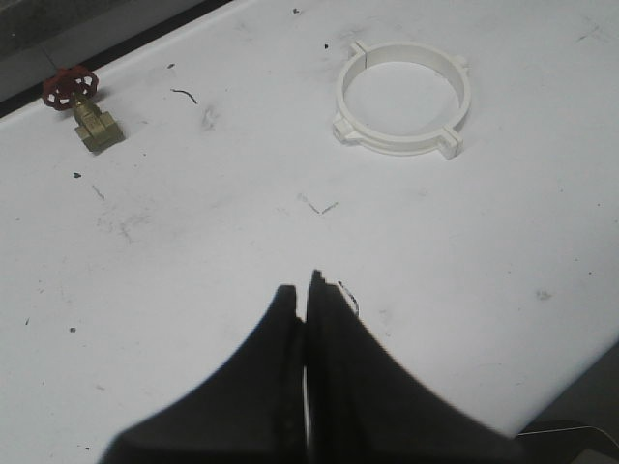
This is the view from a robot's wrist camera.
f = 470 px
[INFO] point <534, 162> distance to camera: 41 cm
[INFO] point <249, 73> distance to camera: 48 cm
[INFO] point <584, 122> distance to camera: 42 cm
[INFO] point <445, 74> distance to camera: 46 cm
[INFO] point <363, 273> distance to camera: 37 cm
[INFO] point <344, 211> distance to camera: 40 cm
